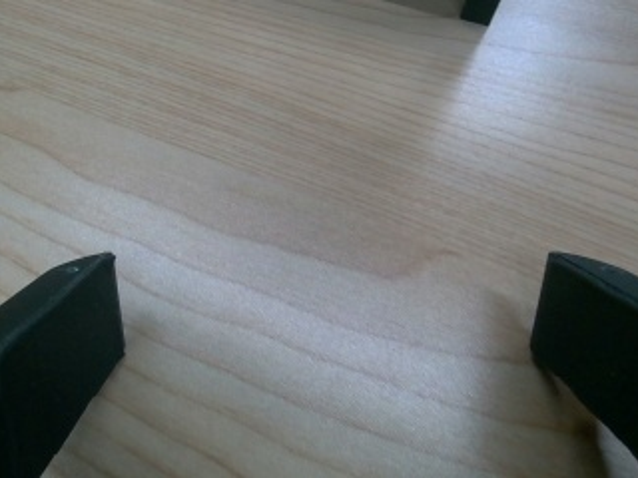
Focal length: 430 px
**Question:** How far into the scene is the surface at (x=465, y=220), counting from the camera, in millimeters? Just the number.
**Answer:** 114

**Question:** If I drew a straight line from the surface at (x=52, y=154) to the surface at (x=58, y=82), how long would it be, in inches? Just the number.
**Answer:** 1.1

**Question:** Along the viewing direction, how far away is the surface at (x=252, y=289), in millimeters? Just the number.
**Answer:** 102

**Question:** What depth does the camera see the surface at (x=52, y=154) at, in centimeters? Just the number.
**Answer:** 11.6

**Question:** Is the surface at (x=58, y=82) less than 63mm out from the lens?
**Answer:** no

